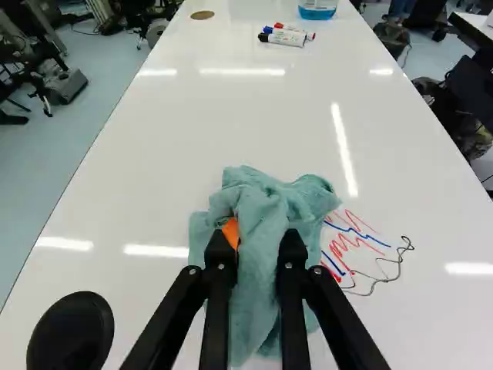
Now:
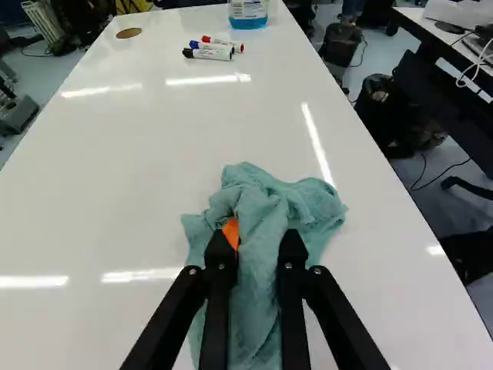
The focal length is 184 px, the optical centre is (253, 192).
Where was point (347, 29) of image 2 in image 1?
[393, 30]
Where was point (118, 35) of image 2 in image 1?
[192, 17]
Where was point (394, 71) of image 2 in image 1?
[447, 75]
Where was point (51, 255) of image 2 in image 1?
[171, 188]
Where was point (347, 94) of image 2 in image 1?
hidden
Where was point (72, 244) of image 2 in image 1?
[188, 181]
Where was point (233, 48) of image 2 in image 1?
[306, 36]
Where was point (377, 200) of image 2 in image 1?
[448, 178]
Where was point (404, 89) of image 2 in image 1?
[456, 93]
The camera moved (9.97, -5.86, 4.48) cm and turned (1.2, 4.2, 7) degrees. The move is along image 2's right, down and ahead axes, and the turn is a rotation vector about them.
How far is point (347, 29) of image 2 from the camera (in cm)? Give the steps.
Match in image 1: (393, 30)
Lens distortion: too large to triangulate
Depth ~ 152.6 cm
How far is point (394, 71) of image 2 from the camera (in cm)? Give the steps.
Match in image 1: (447, 75)
Lens distortion: too large to triangulate
Depth ~ 71.9 cm
